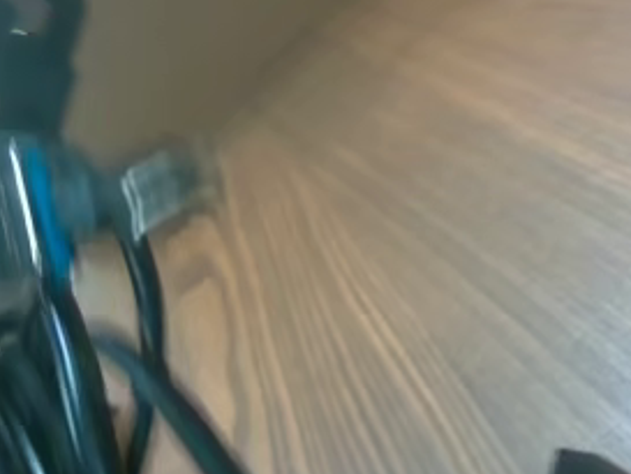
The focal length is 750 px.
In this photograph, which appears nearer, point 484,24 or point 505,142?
point 505,142

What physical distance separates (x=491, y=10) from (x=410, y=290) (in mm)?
293

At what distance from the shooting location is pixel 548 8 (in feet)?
1.842

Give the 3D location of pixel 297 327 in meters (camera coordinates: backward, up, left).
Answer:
(-0.495, -0.059, 0.013)

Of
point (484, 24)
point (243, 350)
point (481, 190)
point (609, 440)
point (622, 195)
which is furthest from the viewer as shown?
point (484, 24)

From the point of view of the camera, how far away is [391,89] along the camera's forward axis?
2.112ft

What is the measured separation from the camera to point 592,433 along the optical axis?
31.0 cm

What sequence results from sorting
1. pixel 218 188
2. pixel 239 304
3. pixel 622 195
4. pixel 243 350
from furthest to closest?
pixel 218 188, pixel 239 304, pixel 243 350, pixel 622 195

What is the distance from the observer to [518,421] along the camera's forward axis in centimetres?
33.6

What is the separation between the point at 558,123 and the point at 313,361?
0.673 ft

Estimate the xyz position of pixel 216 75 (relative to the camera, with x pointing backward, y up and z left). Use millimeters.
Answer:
(-901, 197, 123)

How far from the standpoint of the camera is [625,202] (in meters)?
0.382

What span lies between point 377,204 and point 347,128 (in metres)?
0.138

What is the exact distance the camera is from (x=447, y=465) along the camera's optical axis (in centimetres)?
34.4

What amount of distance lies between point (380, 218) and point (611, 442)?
9.67 inches

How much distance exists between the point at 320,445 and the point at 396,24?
46.2 centimetres

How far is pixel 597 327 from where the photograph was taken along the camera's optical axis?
343 millimetres

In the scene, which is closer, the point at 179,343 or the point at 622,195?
the point at 622,195

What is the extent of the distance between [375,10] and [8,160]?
0.727 meters

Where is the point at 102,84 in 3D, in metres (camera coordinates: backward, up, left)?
(-0.874, 0.183, 0.256)

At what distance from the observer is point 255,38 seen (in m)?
0.895

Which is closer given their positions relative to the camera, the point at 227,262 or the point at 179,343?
the point at 179,343

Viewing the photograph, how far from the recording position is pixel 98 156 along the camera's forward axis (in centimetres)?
90.9
